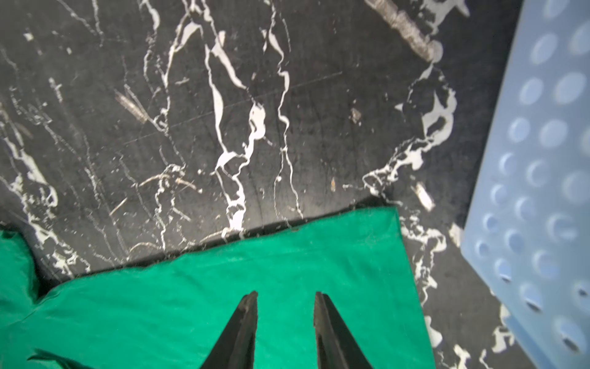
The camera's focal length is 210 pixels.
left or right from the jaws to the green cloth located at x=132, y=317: left
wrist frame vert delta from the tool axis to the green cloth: down: 5.3 inches
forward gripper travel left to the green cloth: 3.2 inches
